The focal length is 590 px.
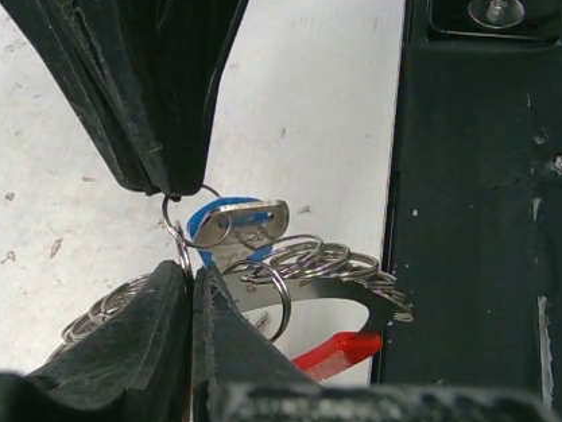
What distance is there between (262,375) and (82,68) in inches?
2.82

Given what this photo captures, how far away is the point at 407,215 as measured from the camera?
286mm

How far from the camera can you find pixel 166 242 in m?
0.281

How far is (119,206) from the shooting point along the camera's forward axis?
0.292 metres

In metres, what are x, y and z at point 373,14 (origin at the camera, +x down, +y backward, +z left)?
(-0.119, -0.360, -0.055)

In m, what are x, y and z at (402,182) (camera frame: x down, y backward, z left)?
(-0.014, -0.296, -0.059)

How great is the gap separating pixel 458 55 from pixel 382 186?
99 mm

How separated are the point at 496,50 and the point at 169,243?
0.211m

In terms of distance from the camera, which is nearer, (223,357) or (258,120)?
(223,357)

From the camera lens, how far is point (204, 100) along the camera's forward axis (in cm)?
12.7

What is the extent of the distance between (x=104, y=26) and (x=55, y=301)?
19.3 centimetres

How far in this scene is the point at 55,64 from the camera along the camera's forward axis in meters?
0.114

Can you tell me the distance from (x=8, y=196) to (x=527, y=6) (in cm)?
31.0

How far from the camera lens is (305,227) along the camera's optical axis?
0.930 ft

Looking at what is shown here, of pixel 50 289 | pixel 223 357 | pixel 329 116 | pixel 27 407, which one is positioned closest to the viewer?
pixel 27 407

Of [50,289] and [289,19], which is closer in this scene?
[50,289]

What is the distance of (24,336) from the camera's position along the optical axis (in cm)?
25.6

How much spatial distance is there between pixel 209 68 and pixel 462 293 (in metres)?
0.179

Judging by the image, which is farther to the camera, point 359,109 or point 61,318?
point 359,109

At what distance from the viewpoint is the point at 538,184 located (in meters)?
0.293

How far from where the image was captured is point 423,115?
12.49 inches

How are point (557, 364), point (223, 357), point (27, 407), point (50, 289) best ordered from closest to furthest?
point (27, 407), point (223, 357), point (557, 364), point (50, 289)

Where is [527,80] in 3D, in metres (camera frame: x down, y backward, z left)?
(-0.070, -0.328, -0.130)
